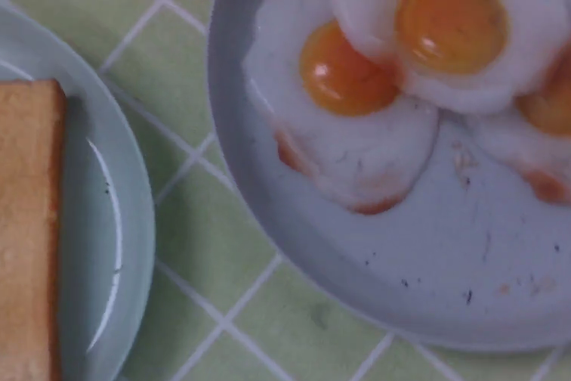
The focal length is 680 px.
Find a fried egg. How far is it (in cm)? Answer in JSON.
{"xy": [353, 129], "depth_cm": 26.2}
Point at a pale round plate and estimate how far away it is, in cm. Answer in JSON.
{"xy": [481, 269], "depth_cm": 25.8}
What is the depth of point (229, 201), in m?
0.265
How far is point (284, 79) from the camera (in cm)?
26.6
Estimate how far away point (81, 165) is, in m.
0.260
